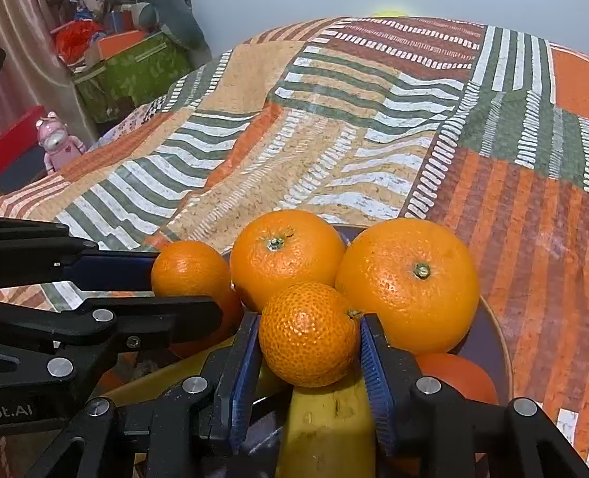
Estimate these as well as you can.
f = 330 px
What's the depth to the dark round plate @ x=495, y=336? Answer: That's 13 centimeters.
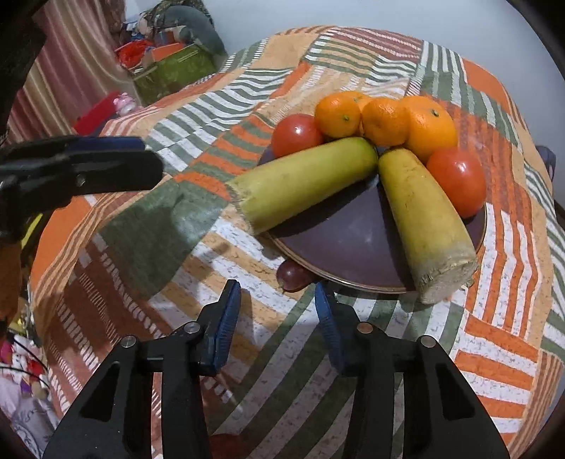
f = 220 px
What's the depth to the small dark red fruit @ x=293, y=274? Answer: That's 12 centimeters.
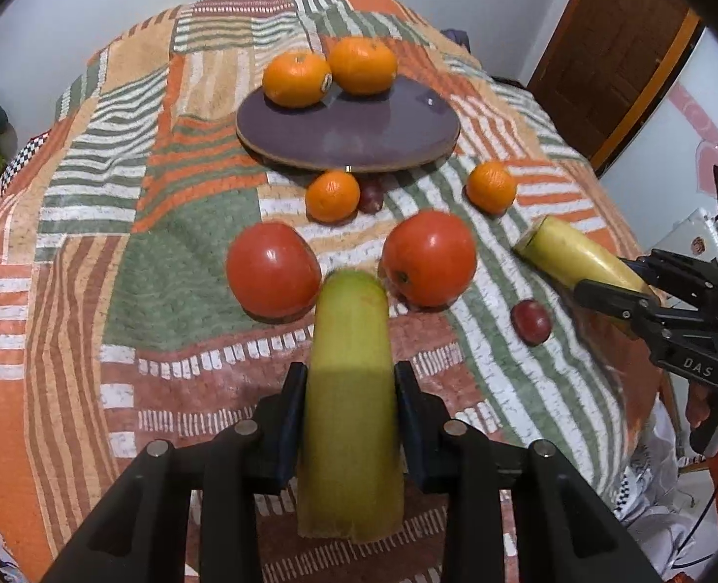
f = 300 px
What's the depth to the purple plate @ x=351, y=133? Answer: That's 22 centimeters.
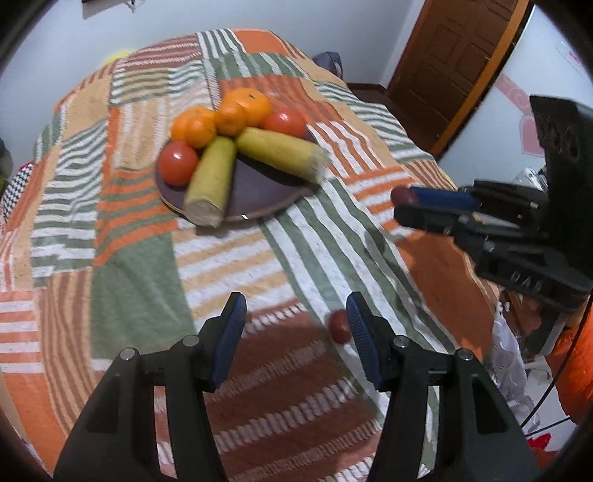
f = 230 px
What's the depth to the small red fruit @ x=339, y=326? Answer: That's 16 centimeters.
